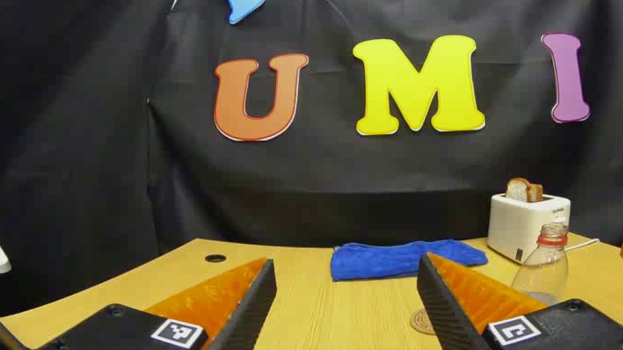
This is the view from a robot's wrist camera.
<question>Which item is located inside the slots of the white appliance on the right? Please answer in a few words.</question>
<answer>Slices of bread</answer>
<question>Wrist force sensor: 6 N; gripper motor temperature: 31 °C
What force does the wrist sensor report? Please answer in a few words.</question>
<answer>6 N</answer>
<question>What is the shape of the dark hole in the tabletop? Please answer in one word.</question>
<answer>Round</answer>
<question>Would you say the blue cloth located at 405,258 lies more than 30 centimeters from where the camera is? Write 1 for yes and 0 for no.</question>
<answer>1</answer>
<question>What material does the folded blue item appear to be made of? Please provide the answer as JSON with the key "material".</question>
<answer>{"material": "fabric"}</answer>
